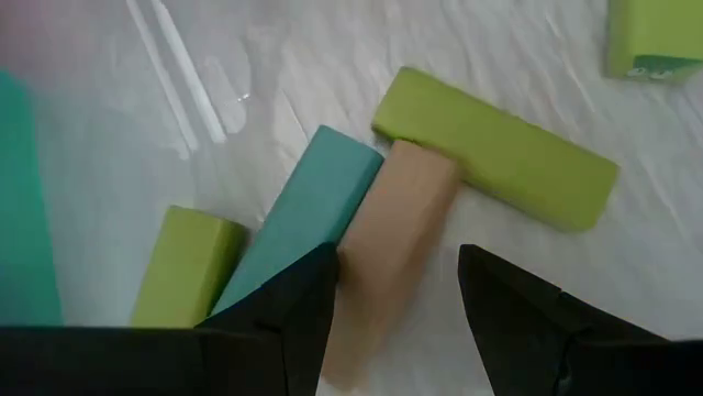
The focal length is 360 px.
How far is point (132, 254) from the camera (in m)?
0.128
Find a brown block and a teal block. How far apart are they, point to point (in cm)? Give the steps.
Brown block: at (393, 230), depth: about 10.7 cm
Teal block: at (323, 193), depth: about 10.9 cm
Difference in the image plane: about 2.4 cm
Depth difference = 10.9 - 10.7 = 0.2 cm
Straight-line distance = sqrt(difference in the image plane^2 + depth difference^2) = sqrt(2.4^2 + 0.2^2) = 2.4 cm
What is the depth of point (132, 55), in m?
0.140
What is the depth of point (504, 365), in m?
0.077
